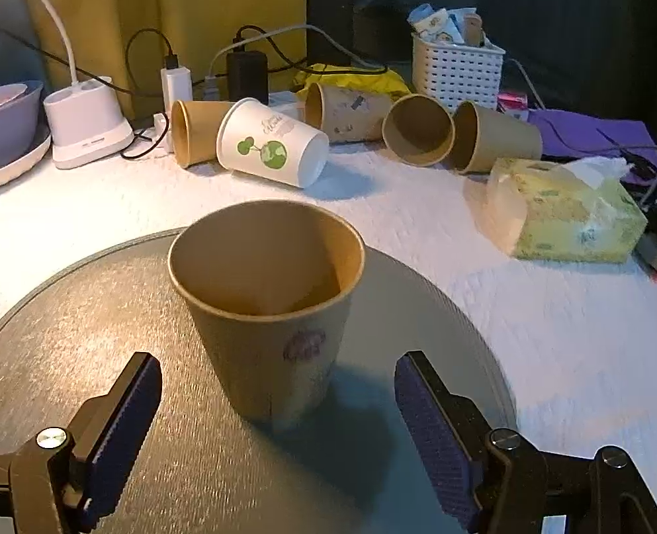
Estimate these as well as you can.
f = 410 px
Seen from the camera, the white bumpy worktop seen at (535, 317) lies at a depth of 24.0 cm.
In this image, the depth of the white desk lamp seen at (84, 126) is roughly 39.5 cm.
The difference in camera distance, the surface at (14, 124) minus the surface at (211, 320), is 19.8 cm.
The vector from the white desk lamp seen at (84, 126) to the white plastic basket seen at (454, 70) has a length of 43.5 cm.
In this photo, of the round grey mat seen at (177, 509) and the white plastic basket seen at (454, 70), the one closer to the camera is the round grey mat.
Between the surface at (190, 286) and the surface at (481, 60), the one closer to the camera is the surface at (190, 286).
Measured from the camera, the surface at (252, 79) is 42.1 cm away.
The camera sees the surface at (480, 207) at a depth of 34.0 cm.
